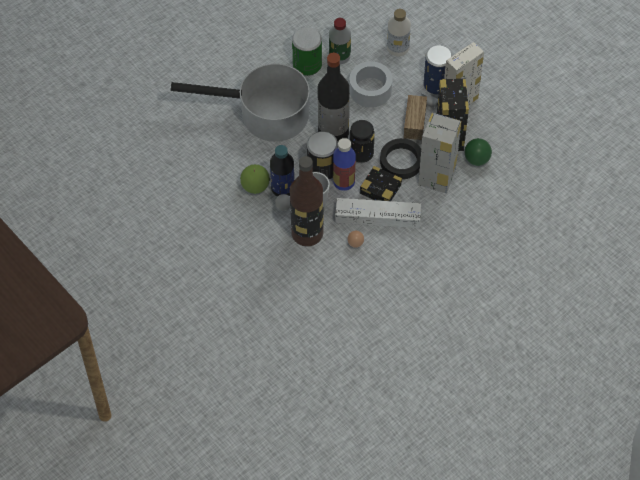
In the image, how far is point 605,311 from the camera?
380.5 cm

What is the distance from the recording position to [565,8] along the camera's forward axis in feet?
14.000

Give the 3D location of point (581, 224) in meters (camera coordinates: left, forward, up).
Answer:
(-0.621, 3.927, 0.037)

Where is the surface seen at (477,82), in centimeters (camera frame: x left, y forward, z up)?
(-38.6, 405.1, 38.6)

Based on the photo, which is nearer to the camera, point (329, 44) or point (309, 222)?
point (309, 222)

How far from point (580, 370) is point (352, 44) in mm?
1056

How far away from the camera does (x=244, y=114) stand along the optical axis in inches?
158.83

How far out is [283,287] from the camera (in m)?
3.843

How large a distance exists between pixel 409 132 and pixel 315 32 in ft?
1.132

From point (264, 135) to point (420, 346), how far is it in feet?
2.222

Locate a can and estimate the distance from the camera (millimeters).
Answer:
[322, 152], 3906 millimeters

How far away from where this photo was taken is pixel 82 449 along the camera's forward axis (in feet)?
11.924

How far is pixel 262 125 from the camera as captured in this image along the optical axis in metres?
4.004

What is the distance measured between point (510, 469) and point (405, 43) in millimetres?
1153

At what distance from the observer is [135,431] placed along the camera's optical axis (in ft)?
11.995

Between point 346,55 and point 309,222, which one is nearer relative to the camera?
point 309,222

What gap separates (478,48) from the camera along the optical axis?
396.2cm
